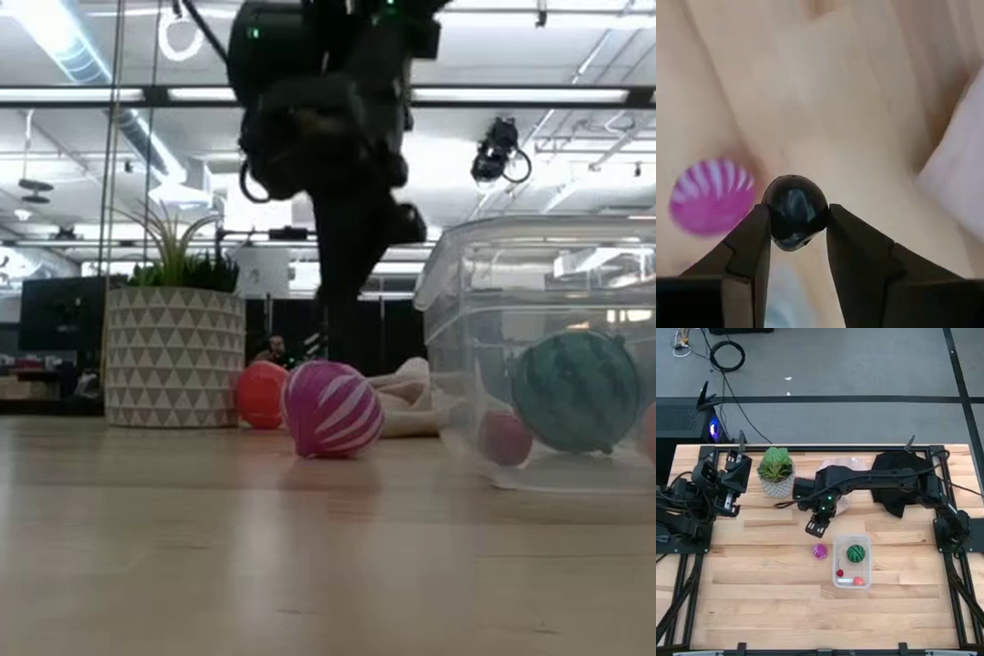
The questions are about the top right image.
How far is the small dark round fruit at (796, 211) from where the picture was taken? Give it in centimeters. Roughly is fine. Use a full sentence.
The small dark round fruit at (796, 211) has a depth from the camera of 11 centimetres.
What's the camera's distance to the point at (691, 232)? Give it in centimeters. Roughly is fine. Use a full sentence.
Judging by eye, the point at (691, 232) is 18 centimetres from the camera.
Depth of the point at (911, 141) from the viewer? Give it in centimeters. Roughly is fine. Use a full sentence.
In camera coordinates, the point at (911, 141) has a depth of 19 centimetres.
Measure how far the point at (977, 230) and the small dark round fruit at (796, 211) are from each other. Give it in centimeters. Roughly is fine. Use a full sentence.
The vector from the point at (977, 230) to the small dark round fruit at (796, 211) has a length of 13 centimetres.
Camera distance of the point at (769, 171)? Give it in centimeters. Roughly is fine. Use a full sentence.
Judging by eye, the point at (769, 171) is 21 centimetres from the camera.
